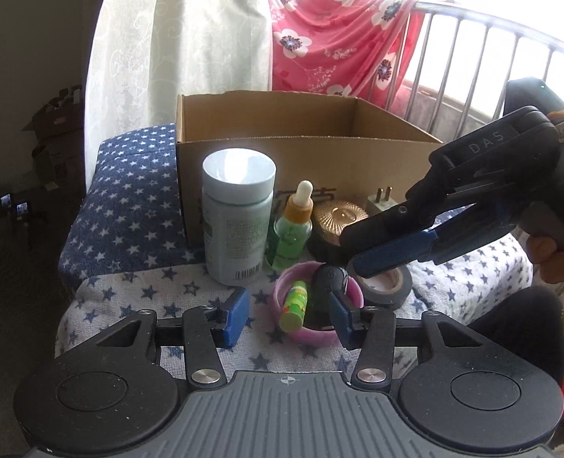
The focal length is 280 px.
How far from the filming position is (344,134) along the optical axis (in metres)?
0.47

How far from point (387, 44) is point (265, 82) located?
60.7cm

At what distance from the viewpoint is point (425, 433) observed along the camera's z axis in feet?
0.13

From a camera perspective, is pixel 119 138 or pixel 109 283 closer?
pixel 109 283

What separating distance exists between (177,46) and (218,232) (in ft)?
2.81

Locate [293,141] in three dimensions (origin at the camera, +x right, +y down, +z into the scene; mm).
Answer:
(10, -77, 237)

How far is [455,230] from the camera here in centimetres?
16.5

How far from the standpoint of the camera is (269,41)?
3.206ft

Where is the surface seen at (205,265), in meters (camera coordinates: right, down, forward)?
(-0.063, 0.030, 0.223)

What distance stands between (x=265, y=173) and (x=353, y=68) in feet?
4.28

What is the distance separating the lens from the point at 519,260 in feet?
0.99

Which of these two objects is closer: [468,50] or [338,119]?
[338,119]

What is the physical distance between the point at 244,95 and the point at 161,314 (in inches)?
12.93

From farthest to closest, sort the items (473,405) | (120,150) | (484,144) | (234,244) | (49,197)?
(49,197) → (120,150) → (234,244) → (484,144) → (473,405)

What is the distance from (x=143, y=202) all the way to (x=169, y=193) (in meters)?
0.04

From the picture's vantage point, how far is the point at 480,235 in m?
0.16

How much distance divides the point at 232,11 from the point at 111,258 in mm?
1061

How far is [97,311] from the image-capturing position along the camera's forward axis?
171mm

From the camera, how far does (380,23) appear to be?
974 millimetres

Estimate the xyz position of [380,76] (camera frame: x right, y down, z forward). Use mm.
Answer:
(491, -761, 1178)

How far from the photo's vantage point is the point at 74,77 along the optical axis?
104.5 centimetres

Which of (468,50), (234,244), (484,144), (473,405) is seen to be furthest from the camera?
(468,50)

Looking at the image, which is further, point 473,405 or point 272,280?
point 272,280
